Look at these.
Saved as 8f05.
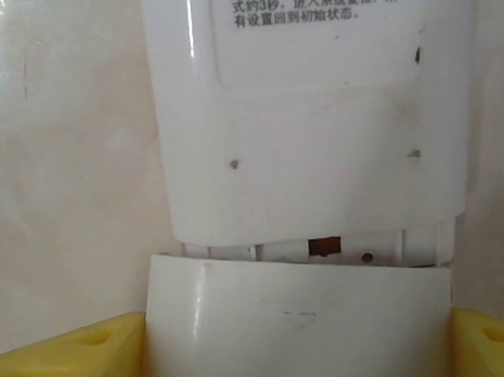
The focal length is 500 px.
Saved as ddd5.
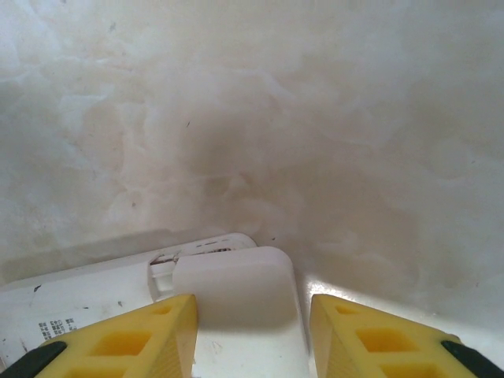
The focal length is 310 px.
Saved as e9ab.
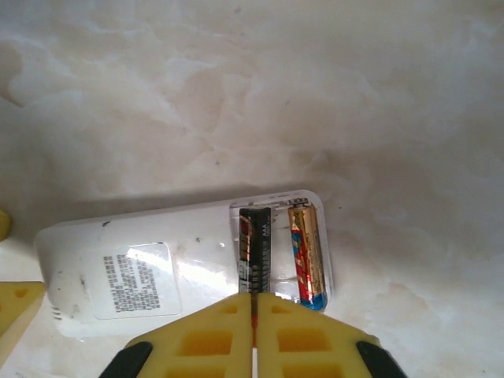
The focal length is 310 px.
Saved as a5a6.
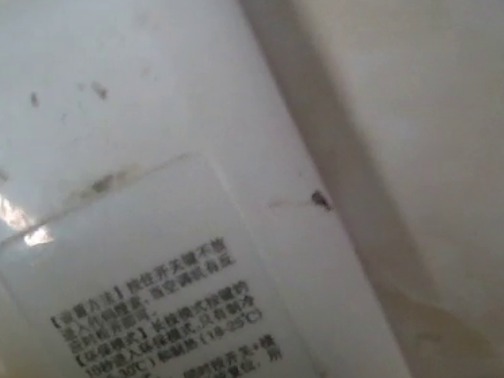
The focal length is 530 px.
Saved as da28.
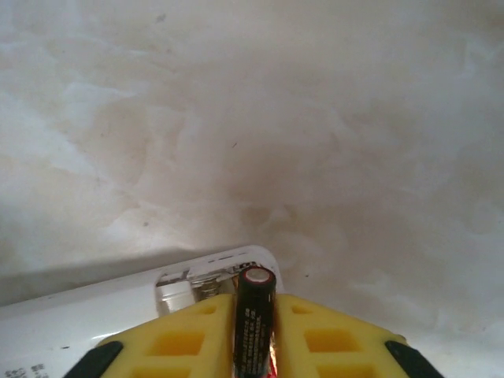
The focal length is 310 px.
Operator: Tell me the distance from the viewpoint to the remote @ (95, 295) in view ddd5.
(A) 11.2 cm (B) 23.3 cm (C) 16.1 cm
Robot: A
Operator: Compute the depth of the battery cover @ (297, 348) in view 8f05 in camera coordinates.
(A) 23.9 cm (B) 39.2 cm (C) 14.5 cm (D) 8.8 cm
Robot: D
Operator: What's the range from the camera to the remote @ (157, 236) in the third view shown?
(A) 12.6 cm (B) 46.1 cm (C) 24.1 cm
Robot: A
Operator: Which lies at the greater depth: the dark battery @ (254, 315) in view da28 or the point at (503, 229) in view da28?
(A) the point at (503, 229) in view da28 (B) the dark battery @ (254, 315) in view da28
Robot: A
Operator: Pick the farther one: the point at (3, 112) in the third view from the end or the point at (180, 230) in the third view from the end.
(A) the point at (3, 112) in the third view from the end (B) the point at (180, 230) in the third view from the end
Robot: A
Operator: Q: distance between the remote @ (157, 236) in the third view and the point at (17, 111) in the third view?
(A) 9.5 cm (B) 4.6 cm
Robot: A
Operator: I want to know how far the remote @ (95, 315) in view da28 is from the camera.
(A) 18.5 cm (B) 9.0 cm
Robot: B
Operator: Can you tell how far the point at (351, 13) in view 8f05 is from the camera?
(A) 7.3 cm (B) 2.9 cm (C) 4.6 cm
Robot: A
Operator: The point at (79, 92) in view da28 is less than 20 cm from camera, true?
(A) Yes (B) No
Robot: A
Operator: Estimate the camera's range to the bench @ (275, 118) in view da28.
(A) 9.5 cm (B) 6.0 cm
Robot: A
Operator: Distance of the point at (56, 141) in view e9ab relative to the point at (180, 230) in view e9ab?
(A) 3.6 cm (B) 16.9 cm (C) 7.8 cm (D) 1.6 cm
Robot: C
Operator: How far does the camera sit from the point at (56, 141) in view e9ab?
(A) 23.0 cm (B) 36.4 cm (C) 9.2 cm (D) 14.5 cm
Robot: D
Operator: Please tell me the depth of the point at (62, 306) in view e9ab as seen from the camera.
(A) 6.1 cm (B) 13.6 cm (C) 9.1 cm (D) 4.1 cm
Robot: B
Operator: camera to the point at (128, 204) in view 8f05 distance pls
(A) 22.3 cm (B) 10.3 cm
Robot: B
